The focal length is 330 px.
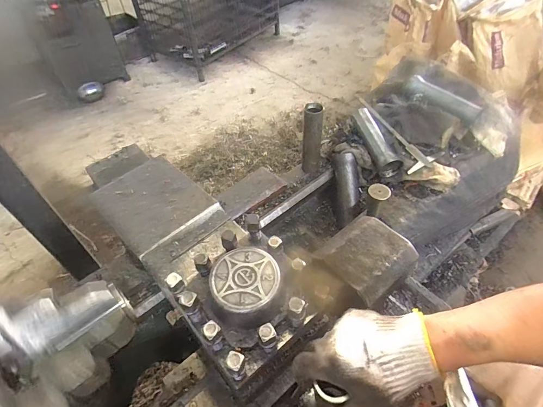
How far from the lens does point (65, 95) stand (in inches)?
96.20

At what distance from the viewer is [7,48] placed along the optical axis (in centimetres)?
218.6

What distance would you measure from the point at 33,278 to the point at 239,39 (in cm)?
212.3

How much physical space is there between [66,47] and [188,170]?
51.33 inches

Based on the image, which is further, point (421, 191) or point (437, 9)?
point (437, 9)

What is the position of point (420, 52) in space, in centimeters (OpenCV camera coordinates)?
(79.8, -80.7, 178.6)

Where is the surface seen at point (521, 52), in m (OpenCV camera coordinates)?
(1.163, -0.702, 1.554)

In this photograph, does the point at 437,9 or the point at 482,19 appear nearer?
the point at 482,19

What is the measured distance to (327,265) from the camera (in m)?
0.53

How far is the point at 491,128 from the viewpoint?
0.82 meters

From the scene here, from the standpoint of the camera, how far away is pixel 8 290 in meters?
1.58

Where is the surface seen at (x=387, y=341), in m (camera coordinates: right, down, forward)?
(0.112, 0.135, 0.325)

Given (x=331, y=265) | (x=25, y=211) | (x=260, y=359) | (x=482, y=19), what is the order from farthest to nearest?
(x=482, y=19) → (x=25, y=211) → (x=331, y=265) → (x=260, y=359)

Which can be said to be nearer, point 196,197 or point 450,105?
point 196,197

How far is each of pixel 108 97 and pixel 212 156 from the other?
121.9 centimetres

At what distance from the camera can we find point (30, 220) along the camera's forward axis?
2.938 feet

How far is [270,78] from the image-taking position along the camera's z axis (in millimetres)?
2570

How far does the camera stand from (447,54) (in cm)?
171.6

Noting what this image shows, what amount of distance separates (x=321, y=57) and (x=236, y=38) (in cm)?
69.2

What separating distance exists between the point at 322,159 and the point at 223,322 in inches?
22.42

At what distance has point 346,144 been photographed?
804 millimetres

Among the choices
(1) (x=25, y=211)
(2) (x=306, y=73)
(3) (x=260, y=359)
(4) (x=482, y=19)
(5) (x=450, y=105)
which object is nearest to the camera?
(3) (x=260, y=359)

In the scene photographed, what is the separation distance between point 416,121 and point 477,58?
1245mm
